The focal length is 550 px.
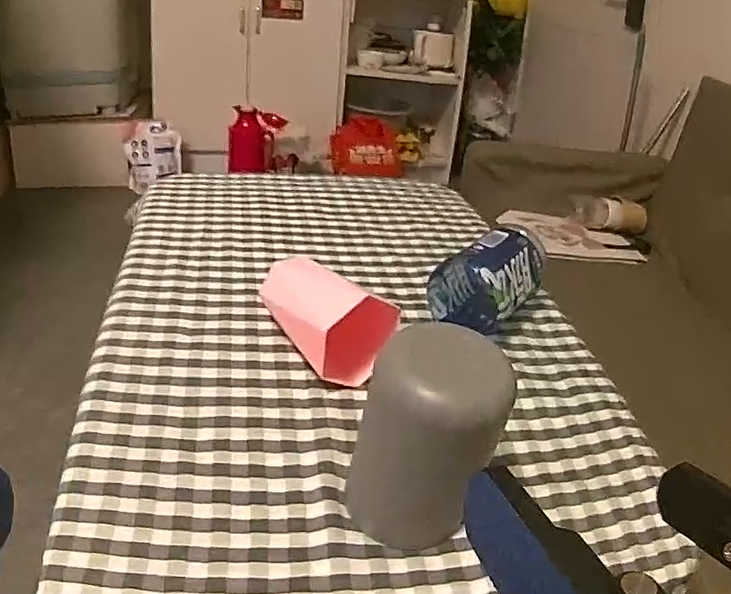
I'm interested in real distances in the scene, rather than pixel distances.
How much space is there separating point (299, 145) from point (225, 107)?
0.358m

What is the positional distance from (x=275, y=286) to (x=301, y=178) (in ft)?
1.106

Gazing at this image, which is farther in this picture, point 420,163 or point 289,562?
point 420,163

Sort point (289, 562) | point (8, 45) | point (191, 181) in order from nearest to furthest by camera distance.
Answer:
point (289, 562) < point (191, 181) < point (8, 45)

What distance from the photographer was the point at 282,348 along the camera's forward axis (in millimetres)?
400

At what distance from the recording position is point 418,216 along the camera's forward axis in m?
0.643

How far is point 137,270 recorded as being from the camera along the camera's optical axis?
46.2 cm

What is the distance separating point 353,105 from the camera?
84.15 inches

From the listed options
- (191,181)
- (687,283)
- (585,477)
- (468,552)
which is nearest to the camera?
(468,552)

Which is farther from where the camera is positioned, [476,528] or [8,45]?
[8,45]

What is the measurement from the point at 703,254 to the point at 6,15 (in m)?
2.224

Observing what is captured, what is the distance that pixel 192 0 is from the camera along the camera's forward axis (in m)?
1.707

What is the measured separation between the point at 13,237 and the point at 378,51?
1.547 metres

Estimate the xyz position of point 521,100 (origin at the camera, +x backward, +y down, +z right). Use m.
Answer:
(-2.312, -0.861, 0.728)

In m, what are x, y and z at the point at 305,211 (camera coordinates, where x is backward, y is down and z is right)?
(-0.613, -0.095, -0.066)

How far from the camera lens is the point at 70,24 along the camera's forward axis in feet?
5.104

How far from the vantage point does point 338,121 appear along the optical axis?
2.048 m

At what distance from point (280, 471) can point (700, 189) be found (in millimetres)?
1217

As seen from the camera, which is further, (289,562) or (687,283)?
(687,283)

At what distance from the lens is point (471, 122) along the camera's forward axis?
7.832 feet

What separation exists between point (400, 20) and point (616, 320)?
1.685 m

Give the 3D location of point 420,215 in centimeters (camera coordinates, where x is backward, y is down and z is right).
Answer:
(-64.9, -9.5, 6.6)

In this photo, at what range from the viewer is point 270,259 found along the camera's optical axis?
50.9 centimetres
